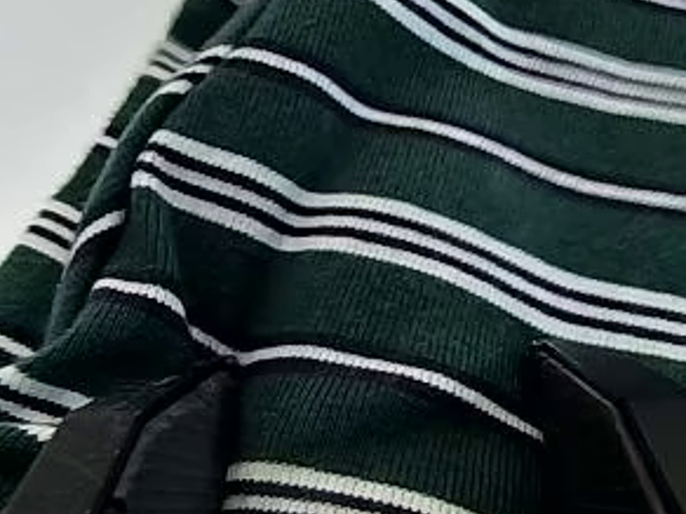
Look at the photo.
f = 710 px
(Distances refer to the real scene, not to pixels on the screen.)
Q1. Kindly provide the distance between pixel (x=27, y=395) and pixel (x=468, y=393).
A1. 2.2 in

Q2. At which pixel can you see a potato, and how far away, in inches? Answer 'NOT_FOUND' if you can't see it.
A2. NOT_FOUND

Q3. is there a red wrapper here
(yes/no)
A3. no

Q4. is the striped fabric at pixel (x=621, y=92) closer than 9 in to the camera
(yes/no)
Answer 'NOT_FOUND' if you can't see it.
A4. yes

